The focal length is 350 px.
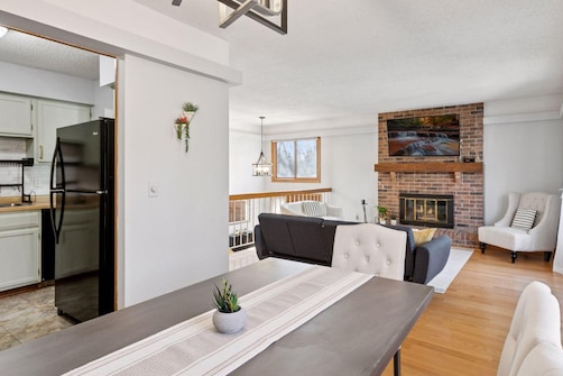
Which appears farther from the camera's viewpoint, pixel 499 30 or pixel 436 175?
pixel 436 175

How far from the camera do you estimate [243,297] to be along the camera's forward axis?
4.93ft

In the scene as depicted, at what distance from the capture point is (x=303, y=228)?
384 centimetres

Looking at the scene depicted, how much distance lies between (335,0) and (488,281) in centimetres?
357

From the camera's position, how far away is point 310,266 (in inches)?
78.7

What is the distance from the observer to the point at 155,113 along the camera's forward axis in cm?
264

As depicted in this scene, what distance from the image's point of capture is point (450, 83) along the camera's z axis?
4.49 metres

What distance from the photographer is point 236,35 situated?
9.79 feet

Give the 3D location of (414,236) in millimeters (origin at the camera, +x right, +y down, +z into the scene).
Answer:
(1322, 475, 3415)

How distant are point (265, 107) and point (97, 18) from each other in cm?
403

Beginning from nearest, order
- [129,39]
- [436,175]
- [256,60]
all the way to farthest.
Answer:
[129,39], [256,60], [436,175]

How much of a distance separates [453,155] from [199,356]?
241 inches

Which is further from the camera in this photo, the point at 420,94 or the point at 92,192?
the point at 420,94

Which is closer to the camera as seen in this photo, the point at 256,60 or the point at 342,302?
the point at 342,302

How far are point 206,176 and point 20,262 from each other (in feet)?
7.64

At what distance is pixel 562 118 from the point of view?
5.16m

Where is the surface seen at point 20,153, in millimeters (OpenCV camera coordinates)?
(-3037, -413, 4210)

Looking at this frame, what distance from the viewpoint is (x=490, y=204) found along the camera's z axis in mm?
5827

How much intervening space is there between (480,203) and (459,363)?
427 centimetres

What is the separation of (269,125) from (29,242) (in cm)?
575

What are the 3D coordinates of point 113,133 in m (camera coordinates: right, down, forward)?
(-1.28, -0.43, 2.73)

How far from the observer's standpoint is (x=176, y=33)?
8.93 feet

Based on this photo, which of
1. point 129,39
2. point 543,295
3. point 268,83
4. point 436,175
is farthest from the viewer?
point 436,175
